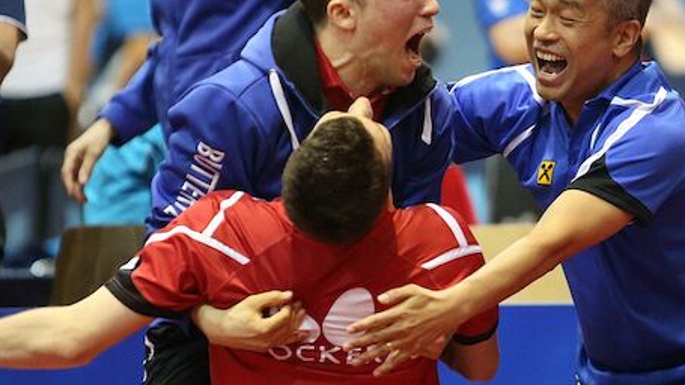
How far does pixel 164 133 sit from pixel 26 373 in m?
0.93

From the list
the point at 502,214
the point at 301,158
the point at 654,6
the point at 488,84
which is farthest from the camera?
the point at 654,6

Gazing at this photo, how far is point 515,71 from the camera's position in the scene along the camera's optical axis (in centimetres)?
866

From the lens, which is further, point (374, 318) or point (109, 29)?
point (109, 29)

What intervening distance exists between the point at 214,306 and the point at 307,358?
0.23 m

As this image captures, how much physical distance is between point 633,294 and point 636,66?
51 cm

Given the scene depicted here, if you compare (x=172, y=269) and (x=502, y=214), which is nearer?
(x=172, y=269)

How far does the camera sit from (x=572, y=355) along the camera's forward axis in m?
9.54

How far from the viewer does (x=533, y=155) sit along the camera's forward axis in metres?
8.40

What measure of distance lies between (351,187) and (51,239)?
8.98 m

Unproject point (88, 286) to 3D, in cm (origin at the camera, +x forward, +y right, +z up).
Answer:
(1028, -72, -27)

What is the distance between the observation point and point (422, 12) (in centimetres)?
787

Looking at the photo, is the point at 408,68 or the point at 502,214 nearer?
the point at 408,68

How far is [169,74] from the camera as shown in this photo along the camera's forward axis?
974cm

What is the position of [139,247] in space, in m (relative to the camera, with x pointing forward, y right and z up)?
(10.22, -0.58, -0.16)

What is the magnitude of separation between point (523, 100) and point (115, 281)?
161cm

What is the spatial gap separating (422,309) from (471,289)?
0.14m

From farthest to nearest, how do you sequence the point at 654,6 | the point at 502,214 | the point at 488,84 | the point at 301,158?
the point at 654,6 > the point at 502,214 > the point at 488,84 > the point at 301,158

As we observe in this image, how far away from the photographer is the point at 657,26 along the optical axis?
16.7 meters

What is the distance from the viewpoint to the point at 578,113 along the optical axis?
8.12 meters

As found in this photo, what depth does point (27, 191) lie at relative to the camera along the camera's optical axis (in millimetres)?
16383

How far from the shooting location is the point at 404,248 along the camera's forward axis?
7.18 m

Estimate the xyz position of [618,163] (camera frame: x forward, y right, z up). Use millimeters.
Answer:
(7534, 574, 61)
